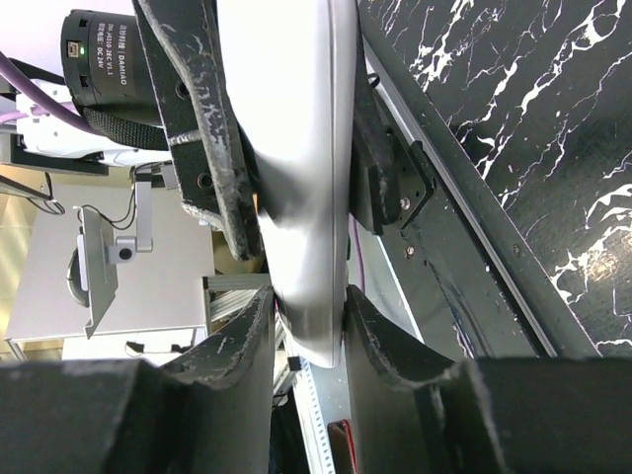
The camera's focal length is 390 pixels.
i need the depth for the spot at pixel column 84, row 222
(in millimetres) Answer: about 579mm
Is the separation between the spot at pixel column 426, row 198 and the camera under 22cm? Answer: nope
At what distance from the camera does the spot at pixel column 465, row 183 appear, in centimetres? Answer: about 37.6cm
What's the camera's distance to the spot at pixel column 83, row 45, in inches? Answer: about 7.3in
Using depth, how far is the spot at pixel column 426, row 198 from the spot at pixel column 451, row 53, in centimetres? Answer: about 14.9cm
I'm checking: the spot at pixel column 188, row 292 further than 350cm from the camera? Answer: nope
